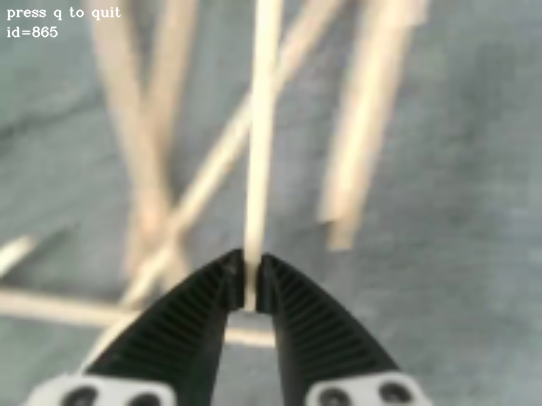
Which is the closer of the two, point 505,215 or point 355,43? Point 355,43
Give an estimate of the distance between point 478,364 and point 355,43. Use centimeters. 16.8 cm
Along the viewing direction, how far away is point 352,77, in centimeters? 13.9 cm
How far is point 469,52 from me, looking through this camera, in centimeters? 14.1 cm
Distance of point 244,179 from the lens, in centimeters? 14.8 cm
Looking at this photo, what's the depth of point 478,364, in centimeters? 19.5 cm
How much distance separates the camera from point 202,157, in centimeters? 14.3 cm
